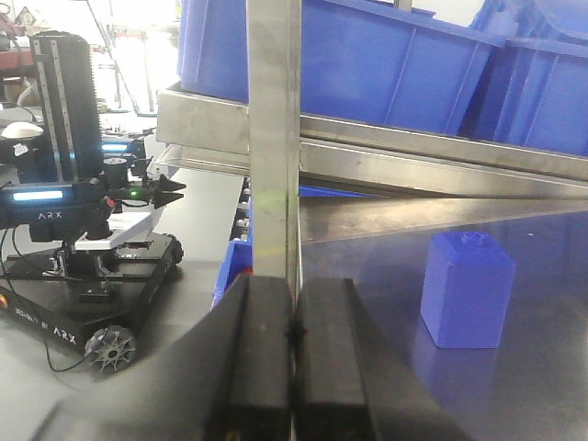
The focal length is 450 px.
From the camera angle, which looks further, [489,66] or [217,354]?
[489,66]

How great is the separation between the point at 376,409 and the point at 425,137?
23.40 inches

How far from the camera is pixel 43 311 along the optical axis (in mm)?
1335

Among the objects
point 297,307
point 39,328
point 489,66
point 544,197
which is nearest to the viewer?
point 297,307

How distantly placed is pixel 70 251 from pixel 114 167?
1.463ft

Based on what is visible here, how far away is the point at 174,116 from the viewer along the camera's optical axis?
59.9 cm

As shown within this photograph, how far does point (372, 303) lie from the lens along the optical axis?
37.1 cm

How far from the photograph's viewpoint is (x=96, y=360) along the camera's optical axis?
125.7 centimetres

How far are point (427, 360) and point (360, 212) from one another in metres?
0.256

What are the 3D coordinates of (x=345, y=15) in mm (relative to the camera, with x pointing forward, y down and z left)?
(619, -253, -86)

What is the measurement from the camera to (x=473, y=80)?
2.215 feet

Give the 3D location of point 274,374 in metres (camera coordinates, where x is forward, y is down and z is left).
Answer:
(0.079, 0.030, 0.001)

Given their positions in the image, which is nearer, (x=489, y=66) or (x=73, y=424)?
(x=73, y=424)

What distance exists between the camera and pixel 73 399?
0.062m

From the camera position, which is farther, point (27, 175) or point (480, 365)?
point (27, 175)

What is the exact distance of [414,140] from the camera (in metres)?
0.620

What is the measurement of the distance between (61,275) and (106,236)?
367 millimetres

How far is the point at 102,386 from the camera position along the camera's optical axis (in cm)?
6.7

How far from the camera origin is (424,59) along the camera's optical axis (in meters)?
0.654

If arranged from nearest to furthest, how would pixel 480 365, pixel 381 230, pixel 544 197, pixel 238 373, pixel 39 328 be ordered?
pixel 238 373 < pixel 480 365 < pixel 381 230 < pixel 544 197 < pixel 39 328

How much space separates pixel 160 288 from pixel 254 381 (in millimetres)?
1722

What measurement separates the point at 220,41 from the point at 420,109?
309 millimetres

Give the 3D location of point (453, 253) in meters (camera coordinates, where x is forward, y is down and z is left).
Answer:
(0.307, 0.035, -0.115)
